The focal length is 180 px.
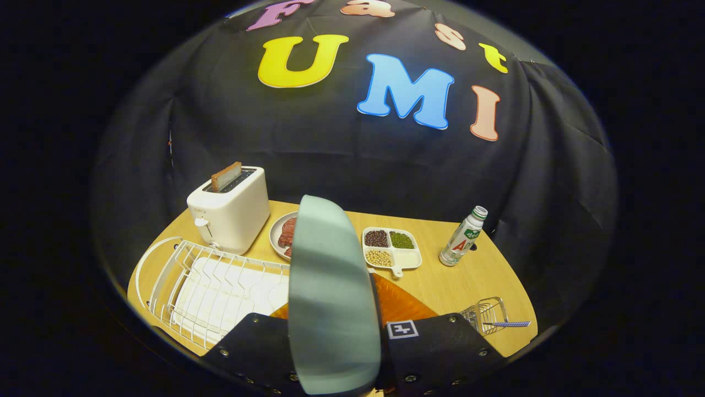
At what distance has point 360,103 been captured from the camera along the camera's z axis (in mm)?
531

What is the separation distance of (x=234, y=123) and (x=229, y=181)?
367 millimetres

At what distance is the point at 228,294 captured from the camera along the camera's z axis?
0.234m

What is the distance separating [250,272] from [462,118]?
0.901 m

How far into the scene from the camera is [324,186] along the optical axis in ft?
2.220

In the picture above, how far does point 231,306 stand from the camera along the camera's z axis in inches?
8.45

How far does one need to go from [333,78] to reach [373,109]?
198mm

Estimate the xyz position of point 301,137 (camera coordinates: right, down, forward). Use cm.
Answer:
(-19.5, -27.5, 57.4)

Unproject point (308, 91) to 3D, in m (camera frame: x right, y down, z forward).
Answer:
(-0.166, -0.453, 0.487)

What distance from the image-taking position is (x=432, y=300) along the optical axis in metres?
0.311

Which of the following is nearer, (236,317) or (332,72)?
(236,317)

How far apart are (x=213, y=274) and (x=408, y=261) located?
0.447m

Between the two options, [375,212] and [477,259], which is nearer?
[477,259]

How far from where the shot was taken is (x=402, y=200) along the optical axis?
73.5 centimetres

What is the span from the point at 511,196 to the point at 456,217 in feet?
1.125

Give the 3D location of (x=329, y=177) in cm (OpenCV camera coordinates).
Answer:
(-10.4, -12.0, 66.2)

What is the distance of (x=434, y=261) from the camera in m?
0.424

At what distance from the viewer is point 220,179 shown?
311 mm

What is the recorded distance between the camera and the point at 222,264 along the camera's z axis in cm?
28.8

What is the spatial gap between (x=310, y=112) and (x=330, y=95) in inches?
3.94

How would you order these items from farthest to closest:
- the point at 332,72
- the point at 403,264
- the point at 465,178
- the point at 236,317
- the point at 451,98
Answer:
the point at 465,178
the point at 451,98
the point at 332,72
the point at 403,264
the point at 236,317

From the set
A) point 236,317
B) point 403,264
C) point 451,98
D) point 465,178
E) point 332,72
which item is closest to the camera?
point 236,317
